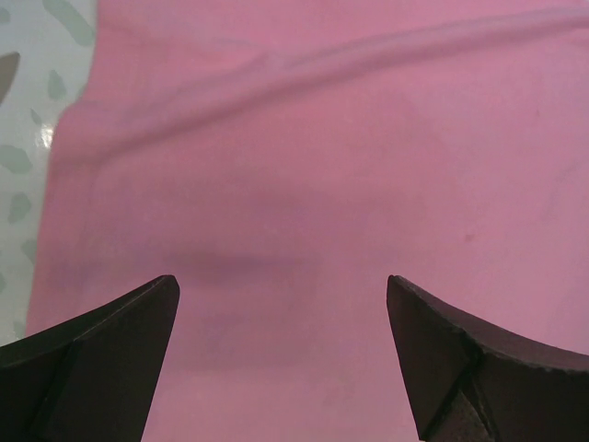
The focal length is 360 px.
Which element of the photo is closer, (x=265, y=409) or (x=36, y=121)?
(x=36, y=121)

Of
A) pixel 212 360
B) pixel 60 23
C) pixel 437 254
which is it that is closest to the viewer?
pixel 60 23

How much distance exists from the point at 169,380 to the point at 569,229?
0.319 metres

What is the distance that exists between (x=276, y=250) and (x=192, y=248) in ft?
0.167

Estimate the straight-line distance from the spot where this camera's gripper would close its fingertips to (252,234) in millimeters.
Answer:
79

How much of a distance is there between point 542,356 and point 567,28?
303 mm

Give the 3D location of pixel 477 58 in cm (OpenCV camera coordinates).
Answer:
(12.4, -11.6, 24.8)

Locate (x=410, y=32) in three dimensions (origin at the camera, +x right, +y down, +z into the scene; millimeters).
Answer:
(73, -126, 234)

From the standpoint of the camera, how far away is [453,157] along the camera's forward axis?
9.92 inches

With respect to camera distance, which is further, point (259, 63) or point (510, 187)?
point (510, 187)

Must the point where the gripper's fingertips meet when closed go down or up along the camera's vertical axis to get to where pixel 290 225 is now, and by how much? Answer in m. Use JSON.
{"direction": "up", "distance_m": 0.024}

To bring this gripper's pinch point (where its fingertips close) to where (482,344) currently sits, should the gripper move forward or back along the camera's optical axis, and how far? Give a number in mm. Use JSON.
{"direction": "back", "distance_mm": 71}

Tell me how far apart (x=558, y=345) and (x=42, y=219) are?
15.18 inches

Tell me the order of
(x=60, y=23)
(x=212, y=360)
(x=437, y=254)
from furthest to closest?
(x=437, y=254) > (x=212, y=360) > (x=60, y=23)

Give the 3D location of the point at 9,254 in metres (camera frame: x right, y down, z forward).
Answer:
(-0.156, 0.016, 0.190)

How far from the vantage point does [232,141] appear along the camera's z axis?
21.3 cm

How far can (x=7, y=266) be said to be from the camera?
190mm

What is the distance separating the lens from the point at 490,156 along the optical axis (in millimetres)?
260

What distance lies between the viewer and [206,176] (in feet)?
0.693

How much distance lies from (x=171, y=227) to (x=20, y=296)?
0.087 metres

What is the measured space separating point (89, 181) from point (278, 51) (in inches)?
5.18

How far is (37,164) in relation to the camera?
18.8cm

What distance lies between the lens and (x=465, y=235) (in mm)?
262

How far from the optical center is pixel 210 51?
8.03 inches

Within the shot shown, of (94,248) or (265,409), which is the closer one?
(94,248)

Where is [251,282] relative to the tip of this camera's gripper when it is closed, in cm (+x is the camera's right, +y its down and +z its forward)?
(-2.2, 1.2, 7.7)

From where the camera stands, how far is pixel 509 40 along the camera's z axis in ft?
0.832
